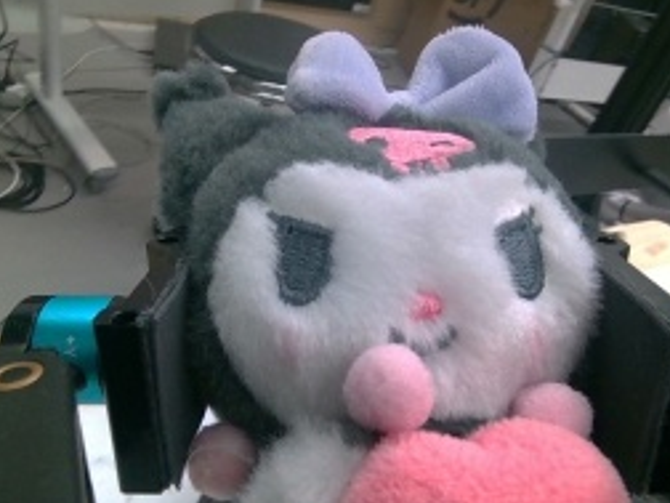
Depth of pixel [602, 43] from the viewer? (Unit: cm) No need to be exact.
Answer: About 213cm.
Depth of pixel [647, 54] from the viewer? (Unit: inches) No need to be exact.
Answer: 48in or so.
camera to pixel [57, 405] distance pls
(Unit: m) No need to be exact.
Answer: Its depth is about 0.06m.
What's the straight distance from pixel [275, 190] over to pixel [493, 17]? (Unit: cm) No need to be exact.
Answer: About 255cm.
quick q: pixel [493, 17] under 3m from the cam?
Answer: yes
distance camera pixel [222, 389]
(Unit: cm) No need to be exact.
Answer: 9cm or so.
